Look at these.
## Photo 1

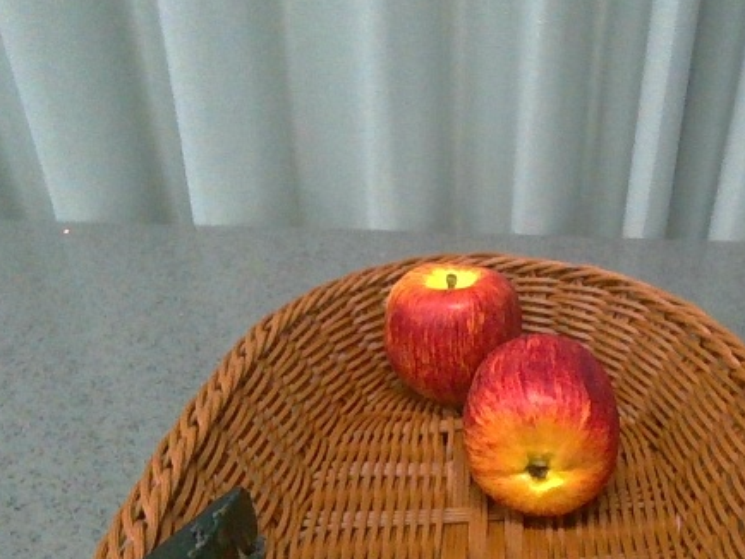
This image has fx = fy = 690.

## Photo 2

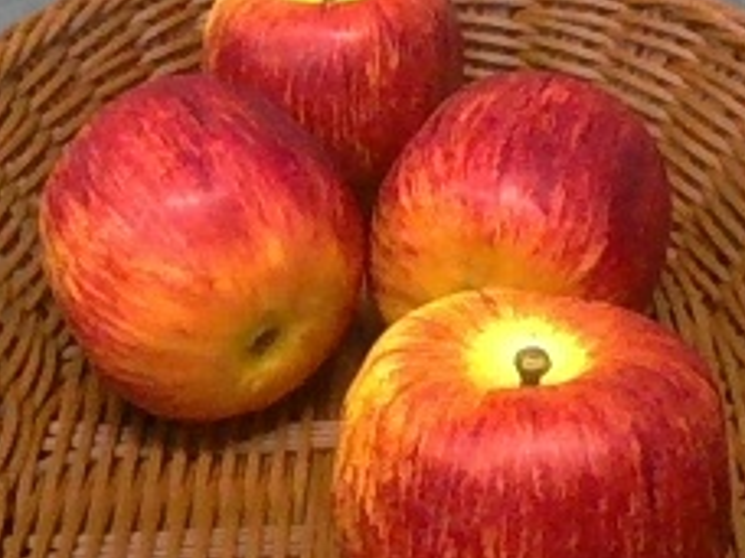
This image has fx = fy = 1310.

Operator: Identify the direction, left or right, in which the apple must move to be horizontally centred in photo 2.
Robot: right
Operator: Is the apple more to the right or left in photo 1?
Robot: right
